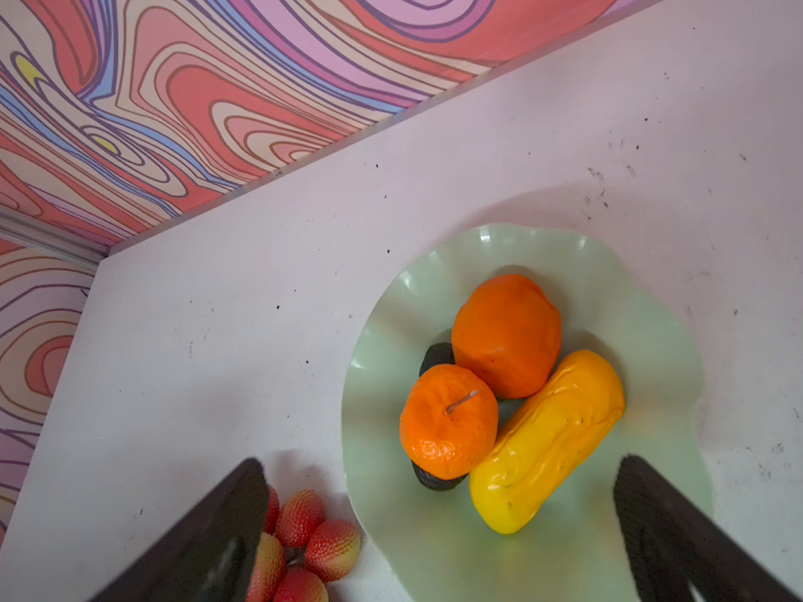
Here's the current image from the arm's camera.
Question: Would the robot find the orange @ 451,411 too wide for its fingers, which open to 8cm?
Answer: No.

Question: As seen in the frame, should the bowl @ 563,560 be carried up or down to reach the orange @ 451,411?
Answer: Up.

